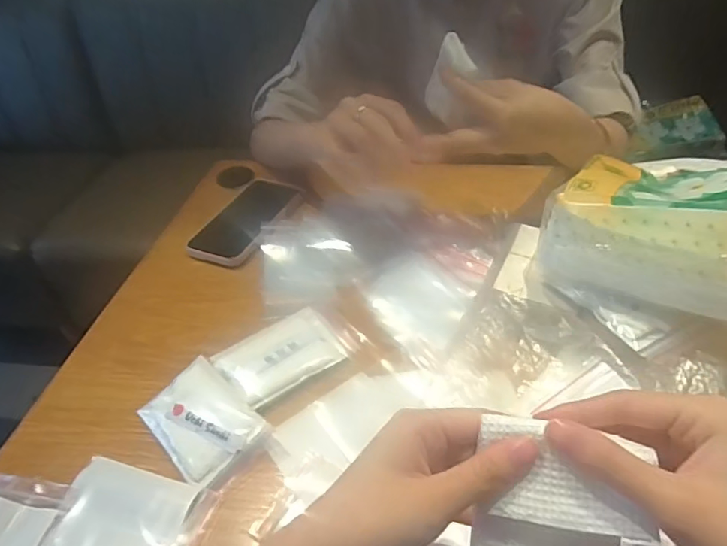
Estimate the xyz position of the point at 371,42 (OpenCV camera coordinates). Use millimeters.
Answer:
(11, -332, 744)

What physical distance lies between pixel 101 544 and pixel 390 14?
2.299 feet

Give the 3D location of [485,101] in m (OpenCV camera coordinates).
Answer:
(0.104, -0.146, 0.440)

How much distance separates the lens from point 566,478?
246mm

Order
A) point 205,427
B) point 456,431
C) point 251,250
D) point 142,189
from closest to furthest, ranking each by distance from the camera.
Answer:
point 456,431
point 205,427
point 251,250
point 142,189

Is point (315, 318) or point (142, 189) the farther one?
point (142, 189)

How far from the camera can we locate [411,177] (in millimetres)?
603

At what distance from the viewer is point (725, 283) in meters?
0.343

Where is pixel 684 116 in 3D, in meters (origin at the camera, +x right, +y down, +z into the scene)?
(0.669, -0.326, 1.075)

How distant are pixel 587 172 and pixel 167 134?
1.296m

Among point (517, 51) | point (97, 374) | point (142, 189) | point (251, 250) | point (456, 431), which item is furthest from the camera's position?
point (142, 189)

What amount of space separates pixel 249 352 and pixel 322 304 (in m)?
0.083

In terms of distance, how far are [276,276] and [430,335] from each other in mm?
166

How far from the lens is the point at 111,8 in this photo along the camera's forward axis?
1310 mm

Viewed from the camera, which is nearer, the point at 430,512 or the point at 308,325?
the point at 430,512

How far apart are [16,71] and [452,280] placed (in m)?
1.543

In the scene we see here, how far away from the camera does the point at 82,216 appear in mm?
1354

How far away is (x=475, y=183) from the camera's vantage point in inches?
23.62

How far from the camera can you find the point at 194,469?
0.373m

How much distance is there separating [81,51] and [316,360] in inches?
52.38

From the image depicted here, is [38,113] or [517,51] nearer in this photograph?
[517,51]

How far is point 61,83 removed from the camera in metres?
1.448

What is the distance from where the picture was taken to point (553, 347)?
403 mm
